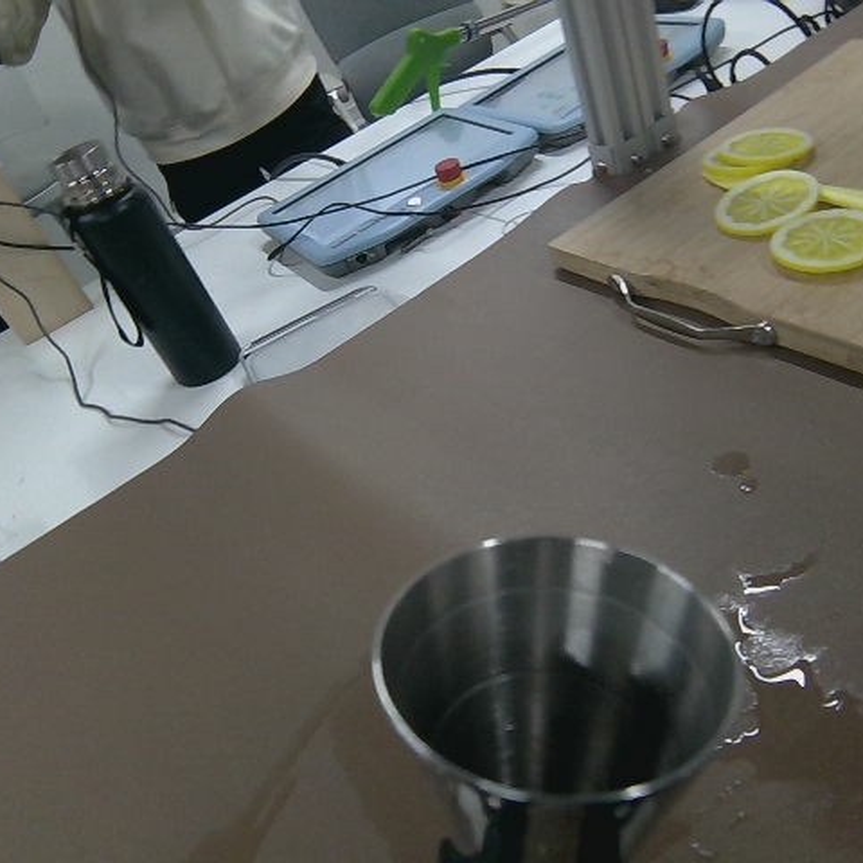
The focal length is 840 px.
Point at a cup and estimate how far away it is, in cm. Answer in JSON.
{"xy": [556, 673], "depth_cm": 18.7}
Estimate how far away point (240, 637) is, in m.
0.385
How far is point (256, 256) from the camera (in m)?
1.005
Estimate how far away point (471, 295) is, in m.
0.560
